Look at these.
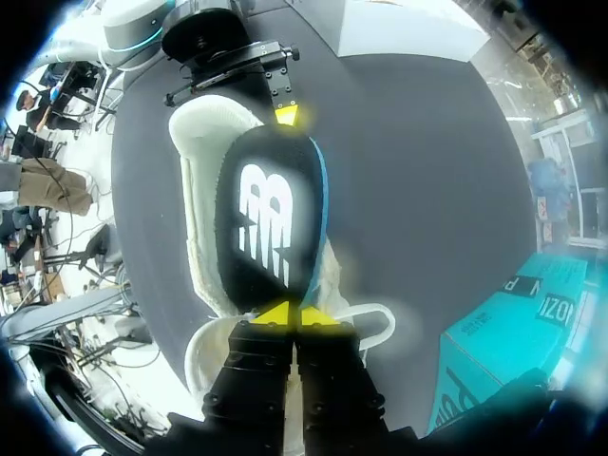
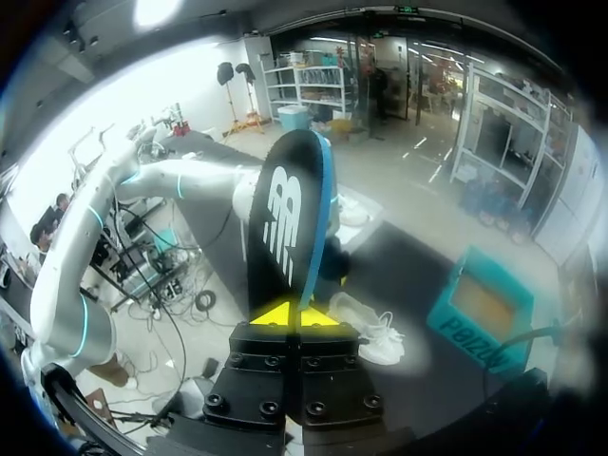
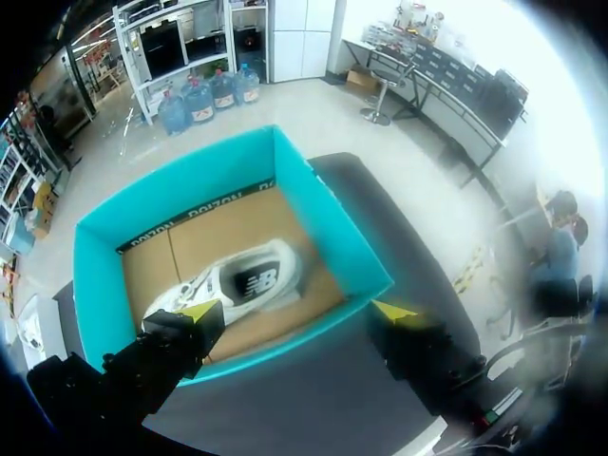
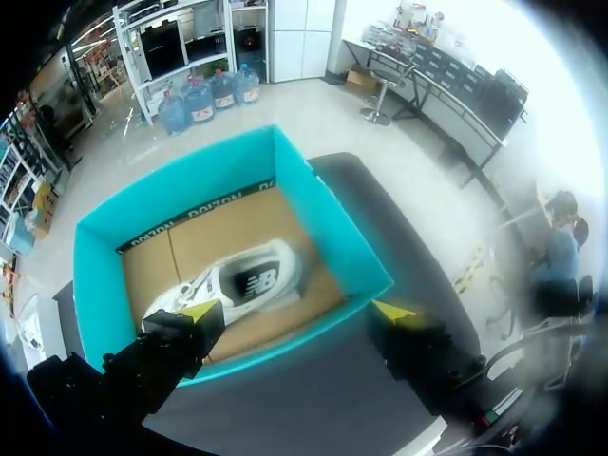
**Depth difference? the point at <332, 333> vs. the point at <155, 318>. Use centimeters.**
23.5 centimetres

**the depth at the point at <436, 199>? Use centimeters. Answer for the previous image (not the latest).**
146.7 centimetres

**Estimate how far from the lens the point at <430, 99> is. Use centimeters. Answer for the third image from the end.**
402.0 centimetres

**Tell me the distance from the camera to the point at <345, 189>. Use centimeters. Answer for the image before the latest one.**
43.2 centimetres

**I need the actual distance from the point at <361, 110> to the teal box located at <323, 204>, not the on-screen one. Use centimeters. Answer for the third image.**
227.8 centimetres

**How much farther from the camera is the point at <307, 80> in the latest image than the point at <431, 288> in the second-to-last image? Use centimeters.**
193.1 centimetres

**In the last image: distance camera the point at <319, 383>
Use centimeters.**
26.0 centimetres

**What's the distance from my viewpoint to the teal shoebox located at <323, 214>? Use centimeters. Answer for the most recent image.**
27.2 centimetres

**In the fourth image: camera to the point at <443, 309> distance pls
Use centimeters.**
32.0 centimetres

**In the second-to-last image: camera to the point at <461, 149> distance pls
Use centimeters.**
147.5 centimetres

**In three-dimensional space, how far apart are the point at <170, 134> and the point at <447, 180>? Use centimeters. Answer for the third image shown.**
291.6 centimetres

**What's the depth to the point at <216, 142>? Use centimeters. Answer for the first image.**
11.7 centimetres

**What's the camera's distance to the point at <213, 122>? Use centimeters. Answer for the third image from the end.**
384.7 centimetres

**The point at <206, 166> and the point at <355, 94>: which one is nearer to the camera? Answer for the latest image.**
the point at <206, 166>

